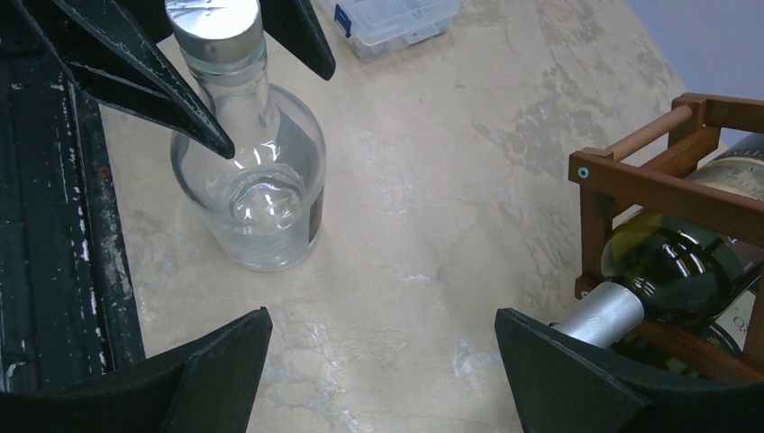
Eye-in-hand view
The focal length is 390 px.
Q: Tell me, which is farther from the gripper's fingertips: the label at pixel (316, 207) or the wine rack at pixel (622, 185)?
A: The wine rack
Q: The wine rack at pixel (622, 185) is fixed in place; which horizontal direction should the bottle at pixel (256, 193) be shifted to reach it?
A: Right
